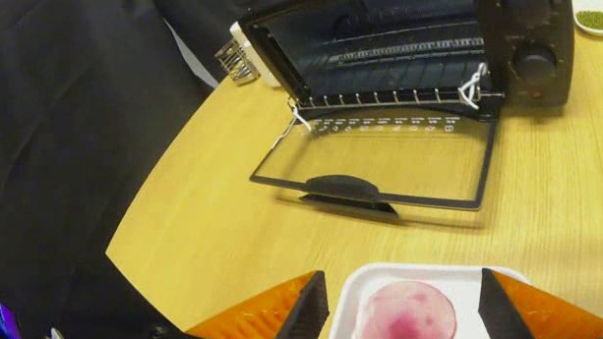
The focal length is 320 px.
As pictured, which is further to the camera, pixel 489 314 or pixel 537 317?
pixel 489 314

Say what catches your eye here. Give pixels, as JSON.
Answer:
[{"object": "boxy black toaster oven", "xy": [450, 24]}, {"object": "round pink food", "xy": [406, 323]}]

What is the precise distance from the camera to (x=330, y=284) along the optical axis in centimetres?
25.5

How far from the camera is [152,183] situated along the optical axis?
0.604 metres

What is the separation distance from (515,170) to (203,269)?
359 millimetres

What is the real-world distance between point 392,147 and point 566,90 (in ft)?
0.606

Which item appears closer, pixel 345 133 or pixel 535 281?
pixel 535 281

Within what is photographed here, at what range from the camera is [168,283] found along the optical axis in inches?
14.91

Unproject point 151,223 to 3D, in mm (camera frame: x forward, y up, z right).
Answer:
(502, -108, -272)

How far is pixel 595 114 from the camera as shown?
0.196 metres

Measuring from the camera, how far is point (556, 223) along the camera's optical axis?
174 millimetres

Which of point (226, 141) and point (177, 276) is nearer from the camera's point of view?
point (177, 276)

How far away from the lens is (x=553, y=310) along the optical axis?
0.077 m

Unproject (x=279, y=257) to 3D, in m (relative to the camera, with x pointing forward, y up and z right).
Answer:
(0.303, -0.099, -0.026)

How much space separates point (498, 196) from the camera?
21.7 cm

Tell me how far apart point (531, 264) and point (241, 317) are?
19.1 cm

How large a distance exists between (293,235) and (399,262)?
4.58 inches

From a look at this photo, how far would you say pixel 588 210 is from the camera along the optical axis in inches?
6.33
